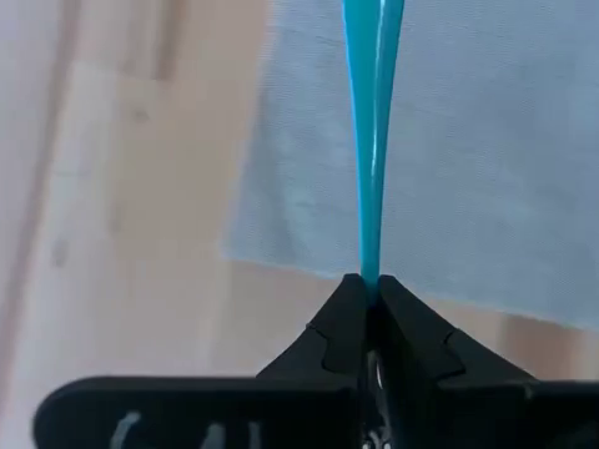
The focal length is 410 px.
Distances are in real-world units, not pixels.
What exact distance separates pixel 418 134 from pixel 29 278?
20.8 centimetres

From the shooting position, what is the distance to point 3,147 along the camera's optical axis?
0.211 m

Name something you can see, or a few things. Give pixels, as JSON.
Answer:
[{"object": "teal utensil", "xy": [371, 137]}]

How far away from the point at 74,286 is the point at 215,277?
72 mm

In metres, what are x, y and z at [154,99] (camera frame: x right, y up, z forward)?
(-0.069, 0.060, 0.202)

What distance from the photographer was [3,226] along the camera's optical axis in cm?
21.6

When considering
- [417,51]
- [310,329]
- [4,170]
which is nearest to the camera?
[310,329]

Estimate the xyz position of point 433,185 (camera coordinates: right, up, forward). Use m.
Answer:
(0.065, 0.019, 0.190)

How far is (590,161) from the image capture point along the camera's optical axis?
0.601 feet

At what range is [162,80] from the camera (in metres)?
0.199

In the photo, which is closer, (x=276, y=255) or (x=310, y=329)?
(x=310, y=329)

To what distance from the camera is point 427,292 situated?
0.199 m

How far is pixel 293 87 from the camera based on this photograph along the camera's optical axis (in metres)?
0.193

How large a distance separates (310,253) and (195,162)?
73mm

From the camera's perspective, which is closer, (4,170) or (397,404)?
(397,404)

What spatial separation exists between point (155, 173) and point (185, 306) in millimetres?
69

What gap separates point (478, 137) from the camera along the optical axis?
0.187 metres

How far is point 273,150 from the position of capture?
0.653 feet
